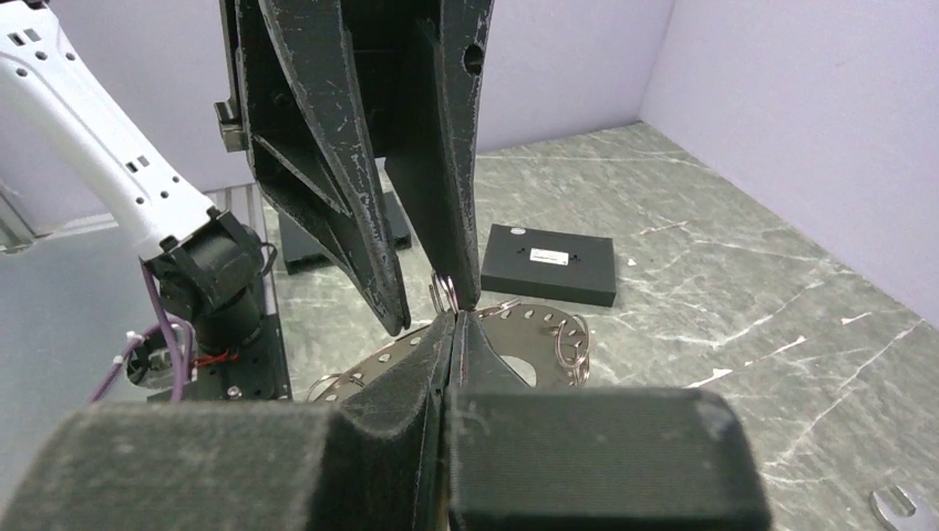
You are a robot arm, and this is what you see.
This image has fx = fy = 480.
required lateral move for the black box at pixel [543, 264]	right
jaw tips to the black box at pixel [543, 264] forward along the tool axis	0.294m
